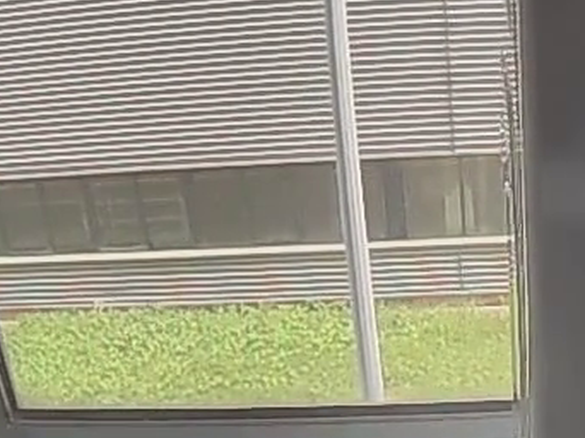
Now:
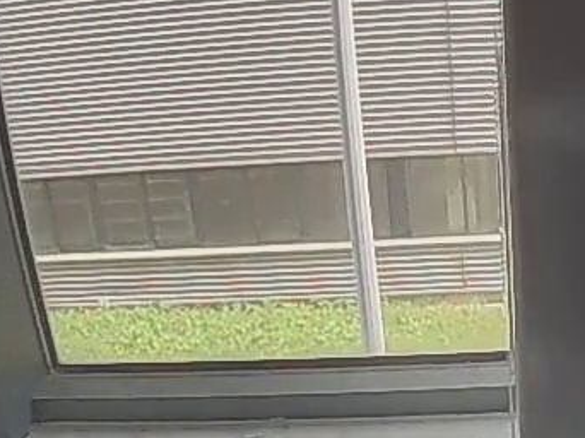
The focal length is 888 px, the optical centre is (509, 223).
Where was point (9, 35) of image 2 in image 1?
out of view
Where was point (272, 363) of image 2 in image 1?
[252, 412]
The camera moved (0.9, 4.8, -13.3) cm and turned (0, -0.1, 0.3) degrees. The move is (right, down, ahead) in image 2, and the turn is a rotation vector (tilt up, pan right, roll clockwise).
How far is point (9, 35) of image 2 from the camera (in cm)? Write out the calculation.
Same point in image 1: out of view, so can't triangulate
Depth by eye ~ 112.6 cm
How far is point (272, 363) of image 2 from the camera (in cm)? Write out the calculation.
Same point in image 1: (252, 412)
Lens distortion: too large to triangulate
Depth by eye ~ 130.1 cm
